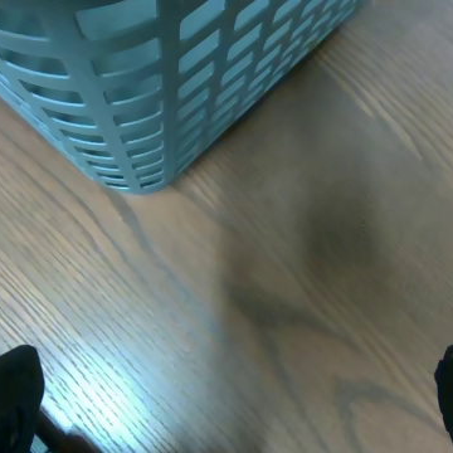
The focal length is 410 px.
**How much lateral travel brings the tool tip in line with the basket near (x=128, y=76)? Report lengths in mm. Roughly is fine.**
41 left

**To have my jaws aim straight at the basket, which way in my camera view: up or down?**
up

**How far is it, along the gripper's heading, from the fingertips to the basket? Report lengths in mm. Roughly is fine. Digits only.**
96

